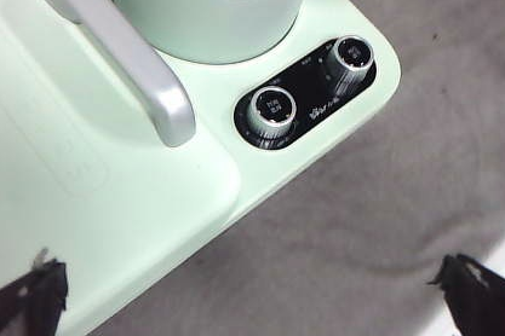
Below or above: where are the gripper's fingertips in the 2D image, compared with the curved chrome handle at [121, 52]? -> below
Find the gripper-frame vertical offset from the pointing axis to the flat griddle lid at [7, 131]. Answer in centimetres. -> down: 3.7 centimetres
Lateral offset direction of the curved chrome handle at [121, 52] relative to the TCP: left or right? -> left
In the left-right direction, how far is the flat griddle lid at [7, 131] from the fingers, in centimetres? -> left: 14.9 centimetres
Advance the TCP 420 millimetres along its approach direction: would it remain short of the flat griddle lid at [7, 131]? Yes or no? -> no
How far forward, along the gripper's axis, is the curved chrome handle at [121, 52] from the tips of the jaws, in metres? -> 0.224 metres
